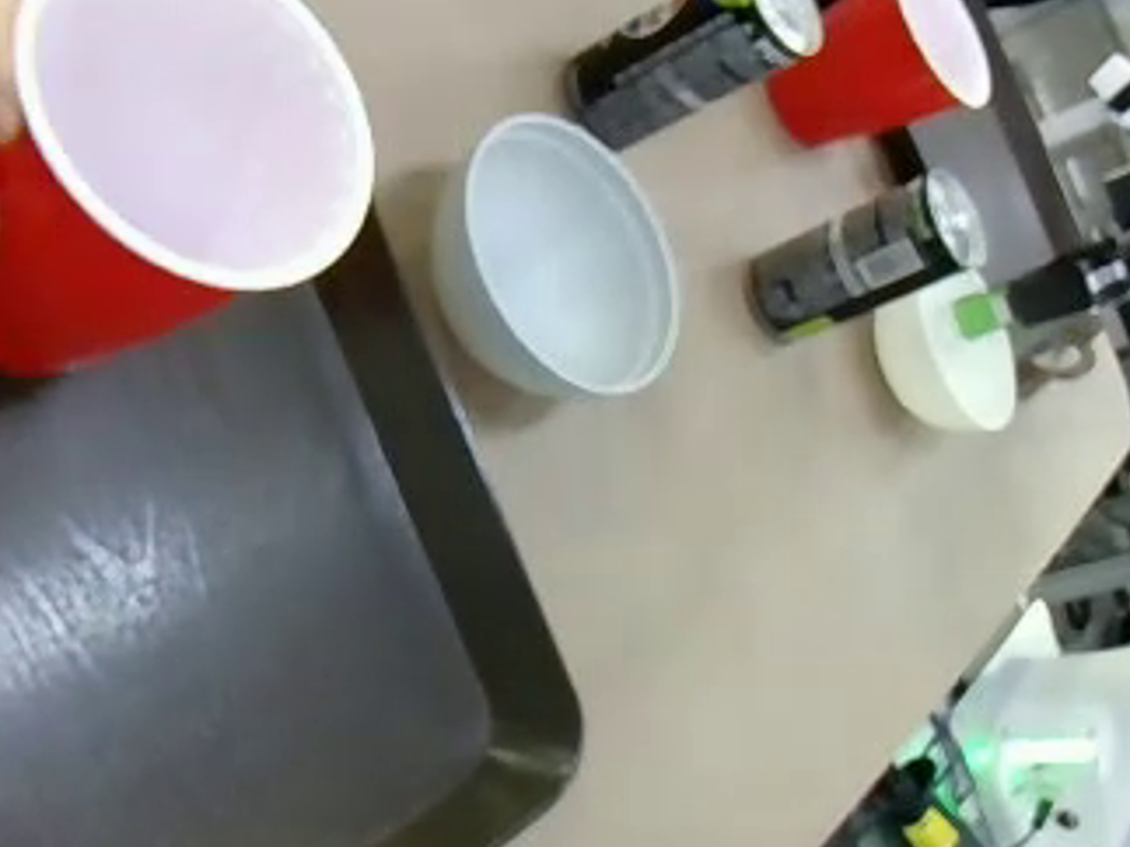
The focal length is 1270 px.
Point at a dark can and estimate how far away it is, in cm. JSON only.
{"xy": [746, 15], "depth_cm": 52.1}
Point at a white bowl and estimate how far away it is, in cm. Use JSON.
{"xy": [554, 267], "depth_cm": 52.5}
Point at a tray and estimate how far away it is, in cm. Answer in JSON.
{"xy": [15, 687], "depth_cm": 34.4}
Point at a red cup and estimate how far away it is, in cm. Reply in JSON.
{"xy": [904, 57], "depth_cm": 65.1}
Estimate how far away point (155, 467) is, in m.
0.398
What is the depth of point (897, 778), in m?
0.885
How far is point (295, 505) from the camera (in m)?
0.441
